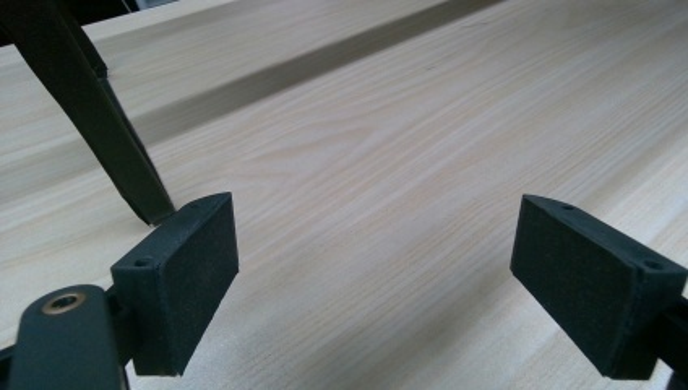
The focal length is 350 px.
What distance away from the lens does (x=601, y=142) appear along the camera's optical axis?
0.539 ft

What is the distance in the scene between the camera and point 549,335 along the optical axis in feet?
0.344

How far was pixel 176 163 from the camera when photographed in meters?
0.176

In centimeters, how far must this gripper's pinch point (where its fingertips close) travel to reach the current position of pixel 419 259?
2.7

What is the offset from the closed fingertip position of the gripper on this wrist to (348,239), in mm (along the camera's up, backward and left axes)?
(-10, -22, 8)

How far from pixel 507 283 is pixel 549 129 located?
0.315 feet

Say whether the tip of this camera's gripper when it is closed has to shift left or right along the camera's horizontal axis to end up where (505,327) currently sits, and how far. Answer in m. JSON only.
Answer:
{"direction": "right", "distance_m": 0.040}

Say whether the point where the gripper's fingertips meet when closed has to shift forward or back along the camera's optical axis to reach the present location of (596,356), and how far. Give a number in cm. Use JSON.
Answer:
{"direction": "back", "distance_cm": 4.3}

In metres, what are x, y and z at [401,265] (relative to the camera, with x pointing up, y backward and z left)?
(-0.025, -0.126, -0.020)

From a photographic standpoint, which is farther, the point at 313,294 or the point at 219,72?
the point at 219,72

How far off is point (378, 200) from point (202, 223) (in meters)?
0.086

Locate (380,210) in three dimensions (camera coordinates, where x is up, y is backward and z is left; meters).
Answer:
(-0.006, -0.144, -0.015)

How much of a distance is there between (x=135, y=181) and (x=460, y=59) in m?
0.203

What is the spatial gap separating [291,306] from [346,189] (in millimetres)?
57

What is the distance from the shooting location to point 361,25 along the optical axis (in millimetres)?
285

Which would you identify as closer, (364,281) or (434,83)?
(364,281)

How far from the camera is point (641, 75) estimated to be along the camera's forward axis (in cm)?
20.1

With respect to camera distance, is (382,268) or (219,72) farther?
(219,72)

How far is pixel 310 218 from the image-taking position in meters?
0.144

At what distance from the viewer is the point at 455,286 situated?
11.8 cm

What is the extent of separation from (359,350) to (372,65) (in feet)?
0.604

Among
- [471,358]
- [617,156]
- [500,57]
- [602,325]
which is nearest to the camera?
[602,325]

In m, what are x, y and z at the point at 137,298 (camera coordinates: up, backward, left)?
(-0.018, -0.061, 0.036)

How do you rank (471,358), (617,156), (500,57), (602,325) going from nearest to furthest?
(602,325) < (471,358) < (617,156) < (500,57)

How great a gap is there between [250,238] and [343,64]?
14.9 cm

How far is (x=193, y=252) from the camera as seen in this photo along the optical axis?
7.1 centimetres

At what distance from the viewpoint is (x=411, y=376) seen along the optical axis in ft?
0.328
